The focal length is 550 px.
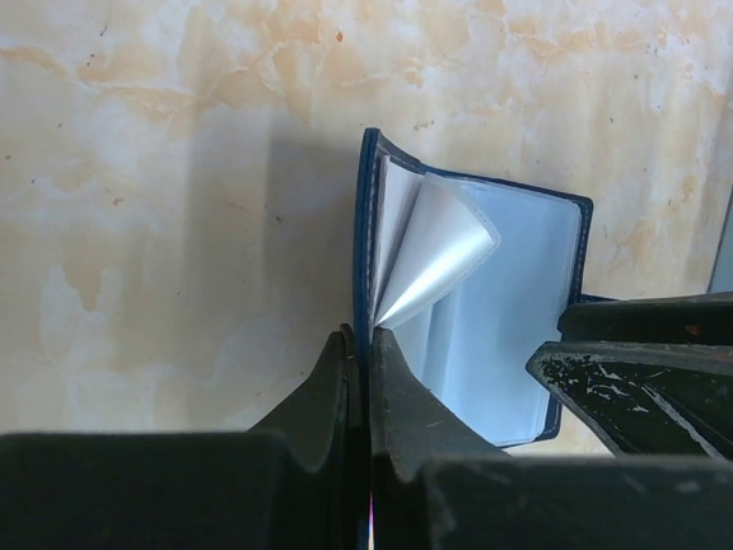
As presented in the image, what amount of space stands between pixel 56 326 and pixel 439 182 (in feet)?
0.350

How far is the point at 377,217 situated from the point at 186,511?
101 millimetres

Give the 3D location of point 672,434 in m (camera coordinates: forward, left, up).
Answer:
(0.164, -0.092, -0.048)

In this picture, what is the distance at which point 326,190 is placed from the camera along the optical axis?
0.170 meters

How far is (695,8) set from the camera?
0.267 metres

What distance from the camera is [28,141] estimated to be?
12.6 cm

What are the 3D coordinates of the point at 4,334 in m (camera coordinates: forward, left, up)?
(0.129, 0.086, -0.014)

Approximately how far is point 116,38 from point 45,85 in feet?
0.067

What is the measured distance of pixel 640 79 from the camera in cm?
25.0

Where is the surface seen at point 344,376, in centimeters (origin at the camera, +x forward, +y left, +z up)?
(10.7, 0.4, -2.0)

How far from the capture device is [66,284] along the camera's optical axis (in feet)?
0.442

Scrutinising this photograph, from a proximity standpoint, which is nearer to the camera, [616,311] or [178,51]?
[178,51]

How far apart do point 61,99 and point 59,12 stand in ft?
0.065

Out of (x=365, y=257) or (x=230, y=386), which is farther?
(x=230, y=386)

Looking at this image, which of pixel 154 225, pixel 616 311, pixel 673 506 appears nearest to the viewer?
pixel 673 506

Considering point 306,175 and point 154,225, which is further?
point 306,175

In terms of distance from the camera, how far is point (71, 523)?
0.031 metres

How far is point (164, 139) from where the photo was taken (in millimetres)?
143

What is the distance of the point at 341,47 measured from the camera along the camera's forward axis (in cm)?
16.7

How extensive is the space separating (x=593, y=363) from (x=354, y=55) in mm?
122

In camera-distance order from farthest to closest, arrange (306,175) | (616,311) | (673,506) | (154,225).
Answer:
(616,311)
(306,175)
(154,225)
(673,506)

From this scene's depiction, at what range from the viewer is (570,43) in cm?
22.2

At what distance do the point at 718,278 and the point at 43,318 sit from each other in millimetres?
327
